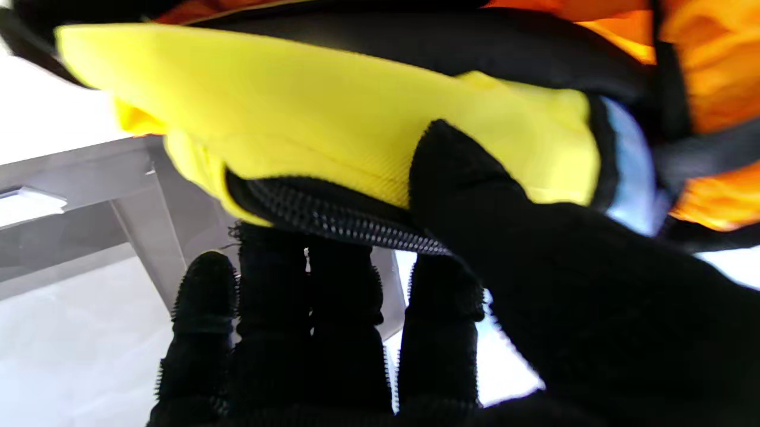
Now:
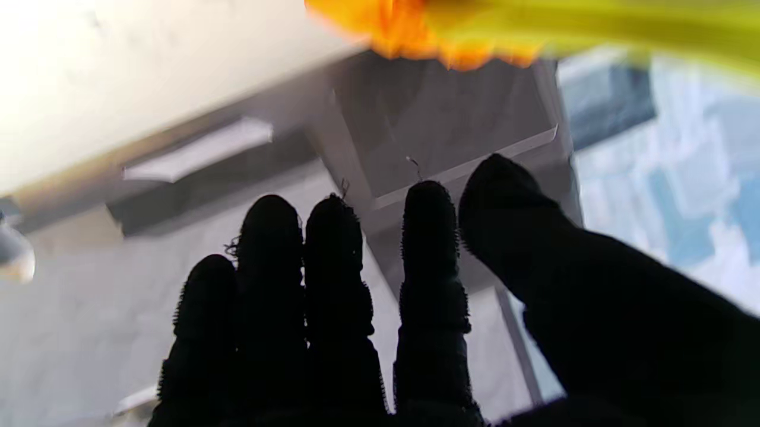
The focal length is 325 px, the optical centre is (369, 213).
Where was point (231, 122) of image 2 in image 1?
[0, 194]
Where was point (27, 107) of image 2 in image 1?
out of view
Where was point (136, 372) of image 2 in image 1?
out of view
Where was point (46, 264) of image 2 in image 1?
out of view
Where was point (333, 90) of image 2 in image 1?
[154, 167]
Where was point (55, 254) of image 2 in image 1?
out of view
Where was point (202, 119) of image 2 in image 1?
out of view
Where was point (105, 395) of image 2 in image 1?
out of view
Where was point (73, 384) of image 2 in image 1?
out of view
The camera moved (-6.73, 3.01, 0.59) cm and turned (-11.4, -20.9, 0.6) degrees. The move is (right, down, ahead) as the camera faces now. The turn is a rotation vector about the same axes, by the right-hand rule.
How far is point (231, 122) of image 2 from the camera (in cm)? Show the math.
Same point in image 1: (0, 194)
Lens distortion: too large to triangulate
Depth by eye ≈ 47.4 cm
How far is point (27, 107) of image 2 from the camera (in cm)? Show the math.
Same point in image 1: out of view, so can't triangulate
Depth by eye ≈ 24.0 cm
